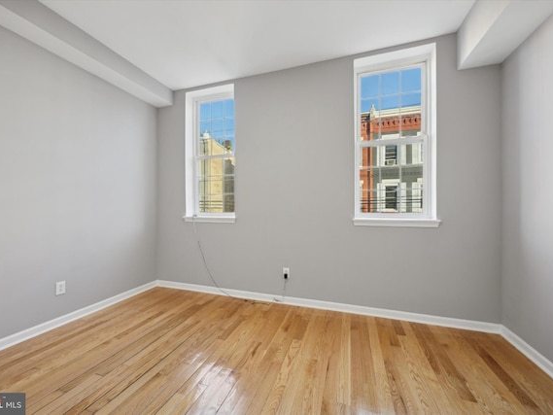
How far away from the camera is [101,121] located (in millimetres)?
2582

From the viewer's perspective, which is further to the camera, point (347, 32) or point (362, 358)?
point (347, 32)

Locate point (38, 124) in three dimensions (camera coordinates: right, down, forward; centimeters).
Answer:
(-209, -73, 202)

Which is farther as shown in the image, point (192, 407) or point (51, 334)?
point (51, 334)

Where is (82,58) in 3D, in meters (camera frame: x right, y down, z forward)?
(-1.86, -1.42, 2.20)

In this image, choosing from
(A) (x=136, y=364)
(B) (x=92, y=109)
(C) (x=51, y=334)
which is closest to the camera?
(A) (x=136, y=364)

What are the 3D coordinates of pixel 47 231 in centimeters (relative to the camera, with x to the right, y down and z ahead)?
(-208, 22, 209)

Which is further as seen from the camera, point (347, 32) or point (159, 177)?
point (159, 177)

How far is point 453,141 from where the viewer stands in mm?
2263

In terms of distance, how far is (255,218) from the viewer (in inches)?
114

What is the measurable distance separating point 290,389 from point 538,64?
2778mm

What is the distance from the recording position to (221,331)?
6.95ft

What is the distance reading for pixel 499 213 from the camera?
2.17 meters

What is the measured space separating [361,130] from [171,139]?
98.1 inches

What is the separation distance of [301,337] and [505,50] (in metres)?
2.88

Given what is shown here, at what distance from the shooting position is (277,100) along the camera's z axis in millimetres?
2790

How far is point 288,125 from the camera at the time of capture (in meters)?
2.75

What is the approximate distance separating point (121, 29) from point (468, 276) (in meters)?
3.87

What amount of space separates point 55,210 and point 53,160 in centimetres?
46

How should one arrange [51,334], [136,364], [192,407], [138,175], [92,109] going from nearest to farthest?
1. [192,407]
2. [136,364]
3. [51,334]
4. [92,109]
5. [138,175]

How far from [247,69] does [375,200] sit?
209 centimetres

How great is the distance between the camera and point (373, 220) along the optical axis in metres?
2.46

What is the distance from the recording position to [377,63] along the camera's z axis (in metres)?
2.58
